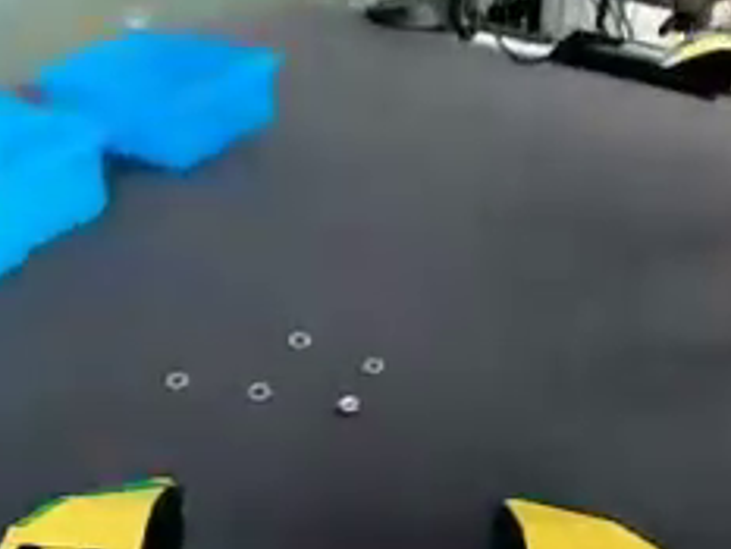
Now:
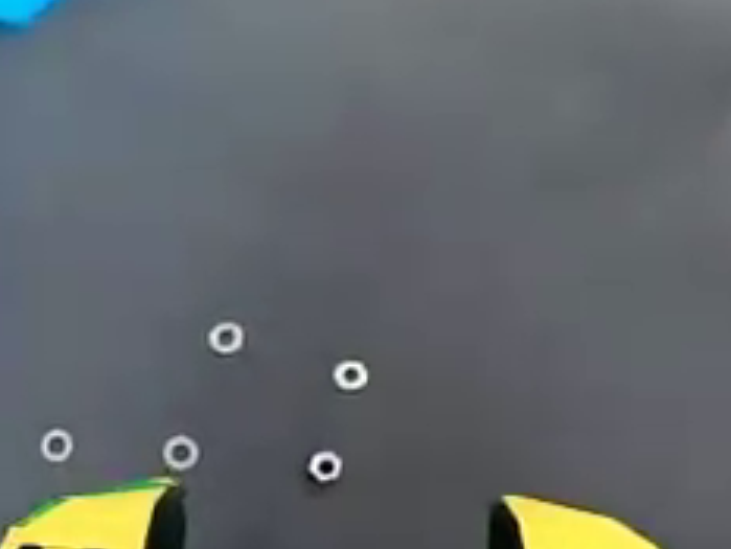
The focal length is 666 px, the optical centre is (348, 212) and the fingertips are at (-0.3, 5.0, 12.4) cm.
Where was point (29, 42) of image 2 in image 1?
[185, 182]
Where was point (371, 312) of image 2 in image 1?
[395, 370]
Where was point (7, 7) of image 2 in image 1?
[172, 156]
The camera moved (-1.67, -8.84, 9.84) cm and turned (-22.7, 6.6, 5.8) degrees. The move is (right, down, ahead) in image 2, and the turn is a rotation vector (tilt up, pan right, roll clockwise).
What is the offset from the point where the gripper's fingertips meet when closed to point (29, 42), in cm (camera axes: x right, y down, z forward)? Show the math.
Match in image 1: (185, 182)
Lens distortion: too large to triangulate
Depth by eye: about 27.3 cm
Right of the camera: about -14.6 cm
Down from the camera: about -7.8 cm
Offset = (right, down, depth) - fingertips = (-14.6, -7.8, 27.3) - (-0.3, 5.0, 12.4) = (-14.3, -12.8, 14.9) cm
Would closing now pinch that exact spot? no
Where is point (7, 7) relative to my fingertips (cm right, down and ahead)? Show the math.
Match in image 1: (172, 156)
Lens distortion: too large to triangulate
Depth by eye: about 27.3 cm
Right of the camera: about -16.0 cm
Down from the camera: about -9.6 cm
Offset = (right, down, depth) - fingertips = (-16.0, -9.6, 27.3) - (-0.3, 5.0, 12.4) = (-15.7, -14.6, 14.9) cm
Would closing now pinch that exact spot? no
